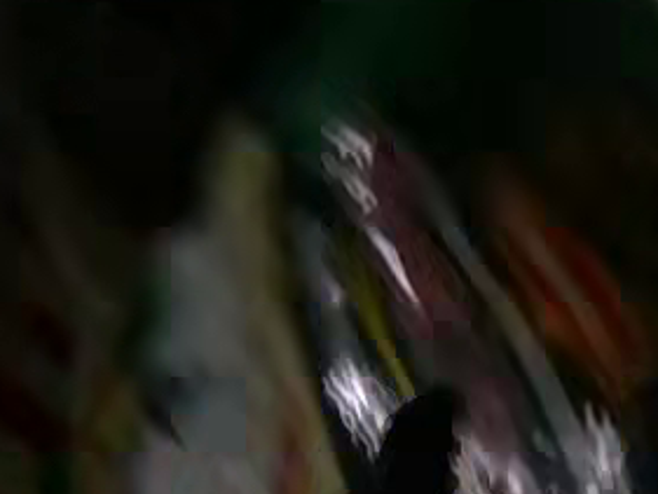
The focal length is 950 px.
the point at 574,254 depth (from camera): 0.12 m
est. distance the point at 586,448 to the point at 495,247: 0.03 m
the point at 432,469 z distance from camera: 0.09 m
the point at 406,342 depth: 0.12 m
